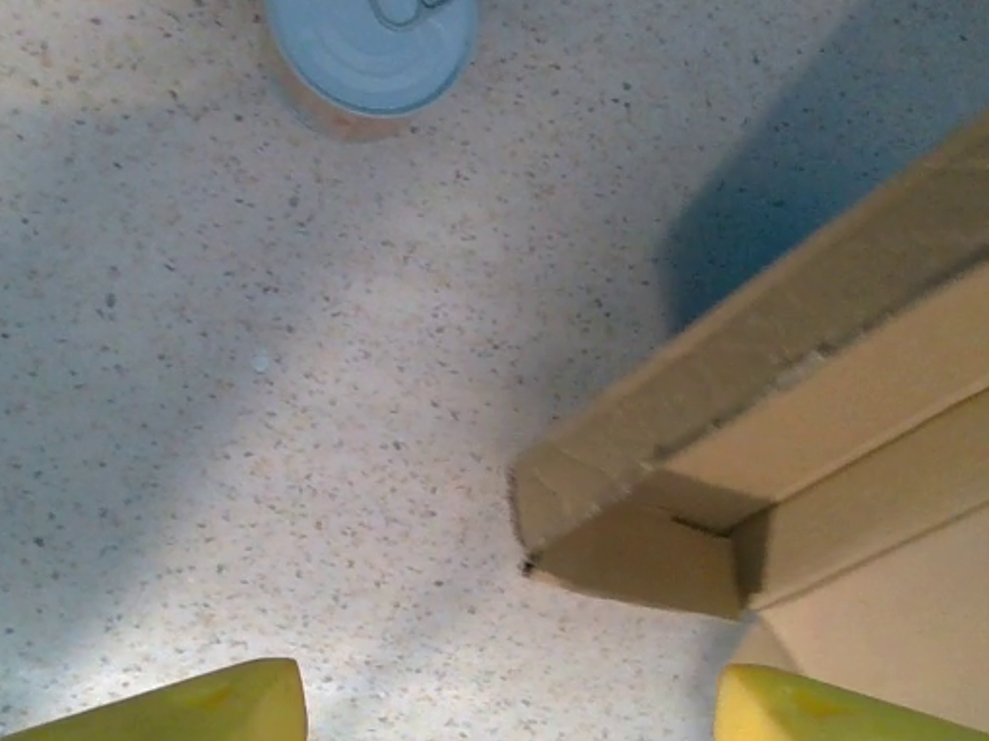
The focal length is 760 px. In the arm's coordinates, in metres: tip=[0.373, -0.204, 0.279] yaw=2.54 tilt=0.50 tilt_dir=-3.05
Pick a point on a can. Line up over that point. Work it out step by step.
Can: at (375, 37)
Where the gripper would land: (283, 413)
Error right in the picture ~ 0.032 m
Error up in the picture ~ 0.142 m
Picture right, in the arm's axes = (cos(yaw), sin(yaw)) = (cos(2.54), sin(2.54)) = (-0.824, 0.566)
Picture up, in the arm's axes = (-sin(yaw), cos(yaw)) = (-0.566, -0.824)
Move = error right * picture right + error up * picture up = 0.032 * (-0.824, 0.566) + 0.142 * (-0.566, -0.824) = (-0.107, -0.099) m
Goal = tip + move = (0.373, -0.204) + (-0.107, -0.099) = (0.266, -0.303) m
Length of the move = sqrt((-0.107)**2 + (-0.099)**2) = 0.146 m
Lined up before the move (within 0.02 m)? 0.146 >= 0.02, so no
